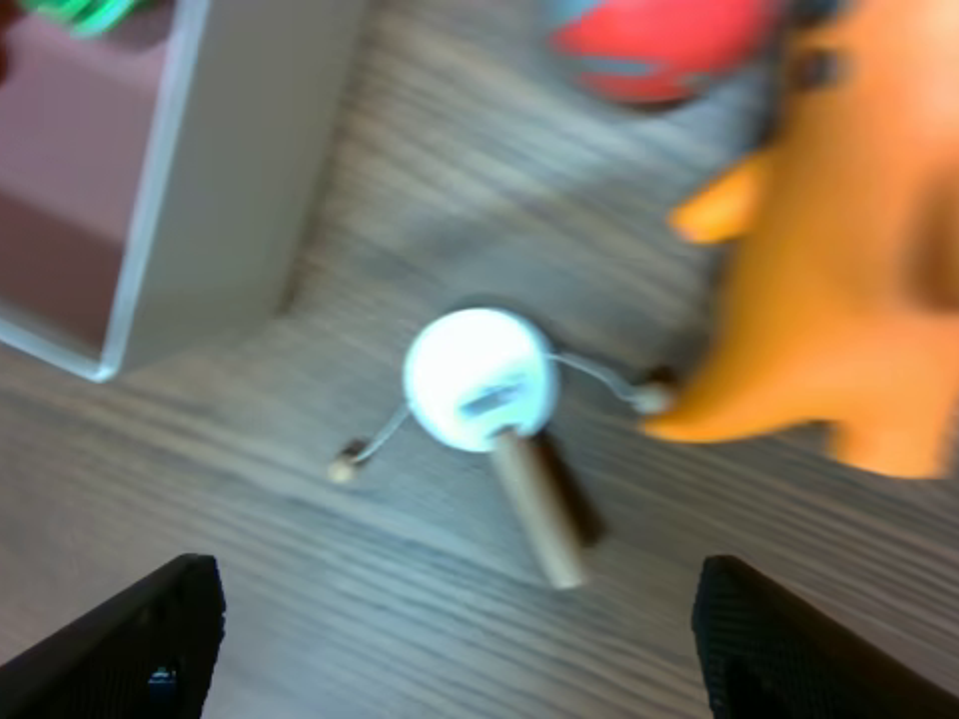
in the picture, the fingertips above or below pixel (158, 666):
Above.
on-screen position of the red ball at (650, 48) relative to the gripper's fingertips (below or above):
Above.
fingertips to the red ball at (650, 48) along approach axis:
101 millimetres.
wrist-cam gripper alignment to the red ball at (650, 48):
48 millimetres right, 74 millimetres up.
